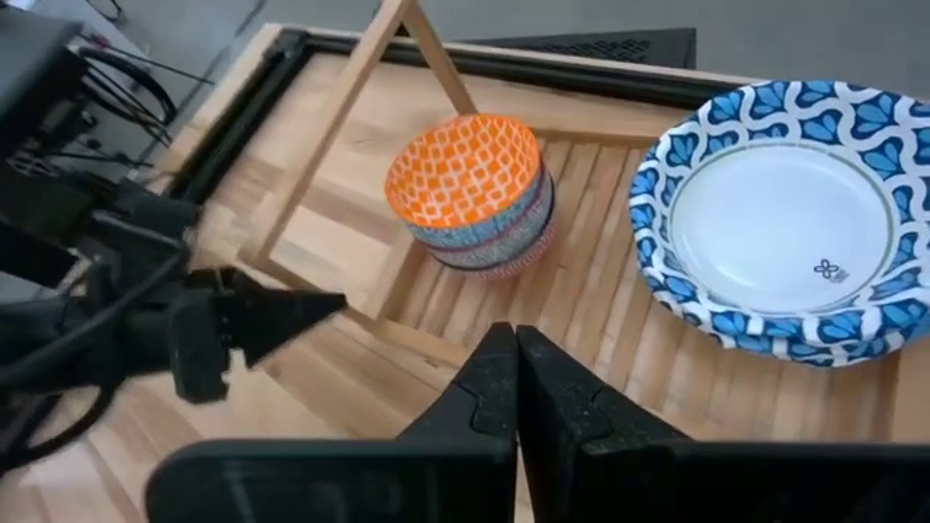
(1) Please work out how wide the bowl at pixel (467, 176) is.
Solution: Looks like 11.3 cm.
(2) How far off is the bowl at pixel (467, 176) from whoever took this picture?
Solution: Somewhere near 34.3 cm.
